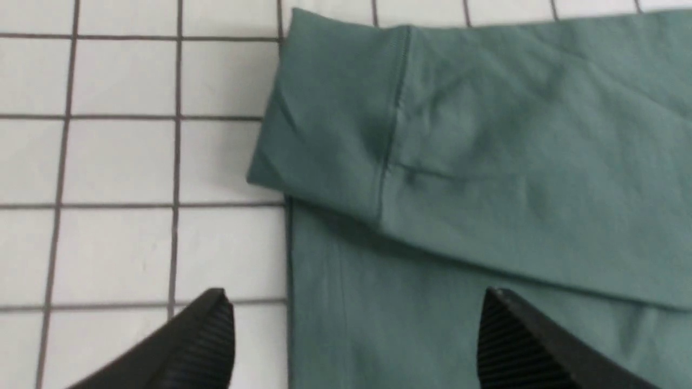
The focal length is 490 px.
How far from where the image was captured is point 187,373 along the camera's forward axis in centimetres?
8.6

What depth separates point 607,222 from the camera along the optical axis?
23.6 cm

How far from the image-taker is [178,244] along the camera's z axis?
212 millimetres

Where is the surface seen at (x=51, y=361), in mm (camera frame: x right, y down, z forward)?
(-117, 63, 193)

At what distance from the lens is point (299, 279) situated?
8.34 inches

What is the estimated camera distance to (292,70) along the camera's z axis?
0.239 m

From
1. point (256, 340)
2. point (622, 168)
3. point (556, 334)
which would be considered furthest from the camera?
point (622, 168)

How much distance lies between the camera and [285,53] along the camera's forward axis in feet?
0.792

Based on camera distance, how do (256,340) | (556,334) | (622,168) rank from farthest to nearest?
(622,168) > (256,340) > (556,334)

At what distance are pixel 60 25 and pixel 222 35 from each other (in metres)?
0.076

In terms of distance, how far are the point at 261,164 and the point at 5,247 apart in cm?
11.1

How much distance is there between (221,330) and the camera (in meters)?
0.105

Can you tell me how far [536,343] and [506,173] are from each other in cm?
15.9

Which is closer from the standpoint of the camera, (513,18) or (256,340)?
(256,340)

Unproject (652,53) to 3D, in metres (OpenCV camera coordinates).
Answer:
(0.165, -0.080, 0.266)

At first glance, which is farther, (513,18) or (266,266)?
(513,18)

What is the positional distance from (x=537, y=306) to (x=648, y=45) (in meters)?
0.161

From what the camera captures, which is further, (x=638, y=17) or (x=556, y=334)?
(x=638, y=17)

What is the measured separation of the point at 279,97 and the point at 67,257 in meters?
0.115

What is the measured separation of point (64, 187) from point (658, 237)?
0.273 meters

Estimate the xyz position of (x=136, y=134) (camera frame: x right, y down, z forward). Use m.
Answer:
(-0.097, -0.030, 0.224)

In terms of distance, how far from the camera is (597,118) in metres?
0.251

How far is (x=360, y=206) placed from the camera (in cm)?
22.3
